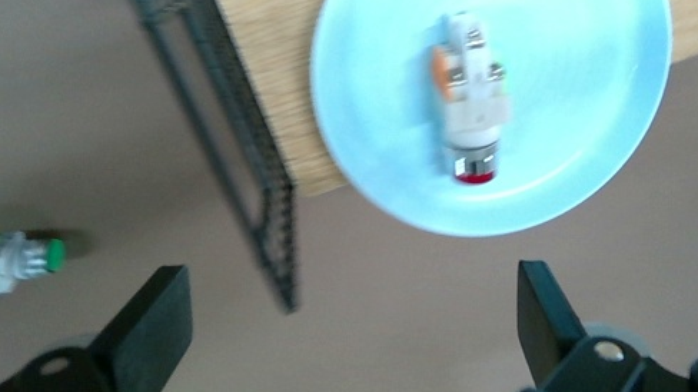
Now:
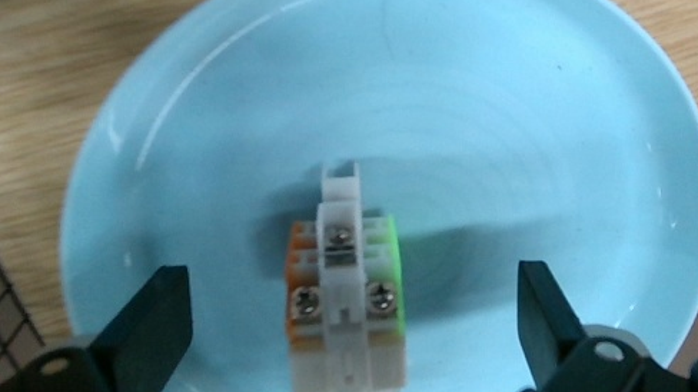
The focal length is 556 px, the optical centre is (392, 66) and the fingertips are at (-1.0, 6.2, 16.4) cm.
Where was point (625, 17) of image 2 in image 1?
out of view
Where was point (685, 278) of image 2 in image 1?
[655, 72]
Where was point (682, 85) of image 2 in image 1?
out of view
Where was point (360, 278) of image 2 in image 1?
[486, 55]
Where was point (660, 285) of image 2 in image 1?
[641, 80]
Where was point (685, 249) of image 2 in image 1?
[654, 58]
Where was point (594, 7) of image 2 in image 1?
out of view
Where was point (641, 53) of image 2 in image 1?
out of view
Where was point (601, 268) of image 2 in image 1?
[606, 75]
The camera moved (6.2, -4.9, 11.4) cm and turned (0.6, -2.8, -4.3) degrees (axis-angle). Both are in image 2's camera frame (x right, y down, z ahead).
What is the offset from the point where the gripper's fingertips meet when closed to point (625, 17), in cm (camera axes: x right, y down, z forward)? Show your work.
Same point in image 1: out of view, so can't triangulate
Depth: about 15.2 cm
Right of the camera = (x - centre x) * depth / focal length = (625 - 392) * 15.2 / 556 = 6.4 cm
Down from the camera = (y - centre y) * depth / focal length = (17 - 66) * 15.2 / 556 = -1.3 cm
From the fingertips = (right, down, depth) - fingertips = (6.4, -1.3, 15.2) - (-1.0, 6.2, 16.4) = (7.4, -7.5, -1.2) cm
Would the fingertips close on that exact spot? no
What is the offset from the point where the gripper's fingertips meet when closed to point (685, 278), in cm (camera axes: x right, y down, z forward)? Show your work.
Same point in image 1: (655, 72)
Lens distortion: small
With the camera's turn undone = (655, 72) rotated by (-0.6, 2.8, 4.3) degrees = (688, 99)
Shift in y = 99 - 278 = -179 px
Pixels from centre = 99 - 66 = 33 px
Depth = (focal length * move down - pixels from centre * move ahead) / shift = (556 * (-4.9) - 33 * 11.4) / (-179) = (-2724.4 - 376.2) / (-179) = -3100.6 / (-179) = 17.3 cm
Right of the camera = (x - centre x) * depth / focal length = (685 - 392) * 17.3 / 556 = 9.1 cm
Down from the camera = (y - centre y) * depth / focal length = (278 - 66) * 17.3 / 556 = 6.6 cm
From the fingertips = (right, down, depth) - fingertips = (9.1, 6.6, 17.3) - (-1.0, 6.2, 16.4) = (10.1, 0.4, 0.9) cm
Would the fingertips close on that exact spot? no
